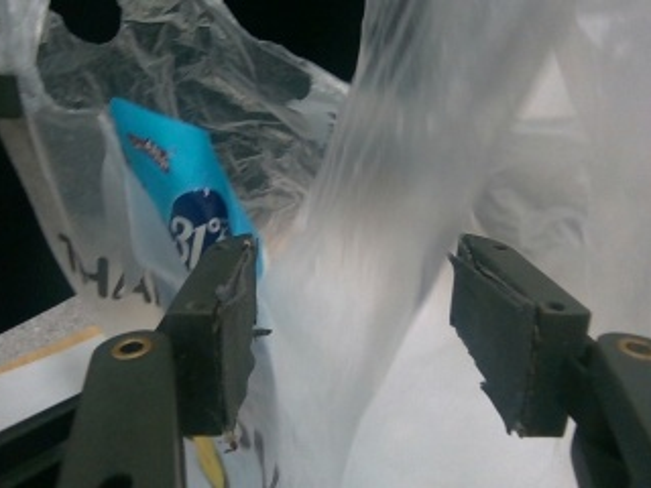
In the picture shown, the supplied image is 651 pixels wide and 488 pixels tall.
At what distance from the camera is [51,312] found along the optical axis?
3.825 ft

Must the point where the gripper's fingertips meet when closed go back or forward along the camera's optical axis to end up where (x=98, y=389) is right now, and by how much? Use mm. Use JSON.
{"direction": "back", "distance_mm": 52}

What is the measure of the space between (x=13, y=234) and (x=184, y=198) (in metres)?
1.068

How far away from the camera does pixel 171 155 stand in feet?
0.688

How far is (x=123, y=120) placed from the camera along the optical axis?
0.227 m

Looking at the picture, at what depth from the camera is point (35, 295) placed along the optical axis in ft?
3.702

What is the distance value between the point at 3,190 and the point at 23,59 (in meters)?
0.931

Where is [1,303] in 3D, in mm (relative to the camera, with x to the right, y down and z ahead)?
(-809, 150, 1082)

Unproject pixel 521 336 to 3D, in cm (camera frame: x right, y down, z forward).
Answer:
(3.5, 1.6, 7.9)

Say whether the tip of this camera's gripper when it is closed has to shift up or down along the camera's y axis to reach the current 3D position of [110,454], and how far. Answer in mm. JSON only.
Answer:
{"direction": "down", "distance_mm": 18}

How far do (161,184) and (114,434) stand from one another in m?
0.183

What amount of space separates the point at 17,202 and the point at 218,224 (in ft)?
3.446

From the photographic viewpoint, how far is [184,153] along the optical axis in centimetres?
20.6

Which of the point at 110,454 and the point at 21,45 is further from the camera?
the point at 21,45

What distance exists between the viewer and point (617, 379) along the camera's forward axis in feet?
0.205

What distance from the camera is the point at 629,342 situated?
0.069 metres

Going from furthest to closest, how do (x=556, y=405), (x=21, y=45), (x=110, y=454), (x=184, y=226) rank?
(x=21, y=45) > (x=184, y=226) > (x=556, y=405) > (x=110, y=454)

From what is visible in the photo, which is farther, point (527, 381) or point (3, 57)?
point (3, 57)

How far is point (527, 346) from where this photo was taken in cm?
7.7

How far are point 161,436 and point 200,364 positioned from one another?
21mm

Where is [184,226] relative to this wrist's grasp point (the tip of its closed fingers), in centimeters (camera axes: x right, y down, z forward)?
(-7.5, -1.5, 10.0)

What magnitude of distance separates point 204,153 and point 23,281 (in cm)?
114.2

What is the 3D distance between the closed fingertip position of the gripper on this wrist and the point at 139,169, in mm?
161

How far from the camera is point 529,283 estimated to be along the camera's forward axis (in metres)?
0.083

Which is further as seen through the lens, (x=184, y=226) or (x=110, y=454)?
(x=184, y=226)

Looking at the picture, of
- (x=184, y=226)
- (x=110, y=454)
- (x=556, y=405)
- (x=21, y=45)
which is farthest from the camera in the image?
(x=21, y=45)

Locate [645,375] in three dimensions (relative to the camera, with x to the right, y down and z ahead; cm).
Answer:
(4.5, 1.8, 6.2)
